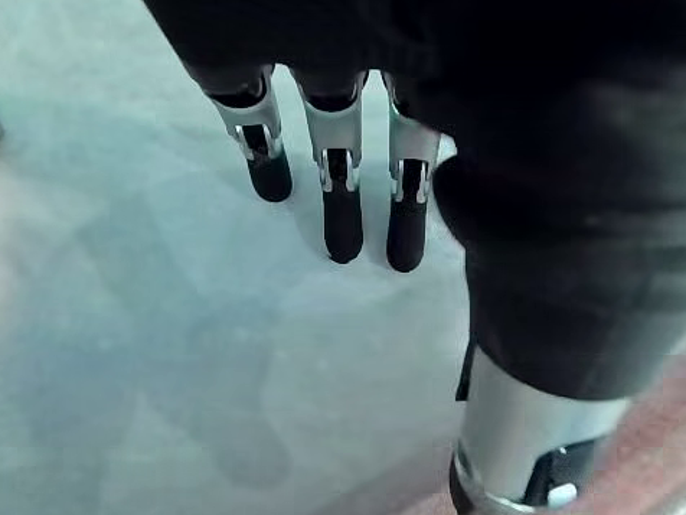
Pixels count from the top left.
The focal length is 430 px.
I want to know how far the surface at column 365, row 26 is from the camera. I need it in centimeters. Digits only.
6.8
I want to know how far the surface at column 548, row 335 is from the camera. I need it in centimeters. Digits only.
6.1
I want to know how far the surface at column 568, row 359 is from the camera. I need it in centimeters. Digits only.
6.1
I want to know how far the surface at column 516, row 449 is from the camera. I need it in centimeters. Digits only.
7.7
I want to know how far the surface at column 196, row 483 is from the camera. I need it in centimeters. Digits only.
15.4
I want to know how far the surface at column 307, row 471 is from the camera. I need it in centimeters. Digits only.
15.6
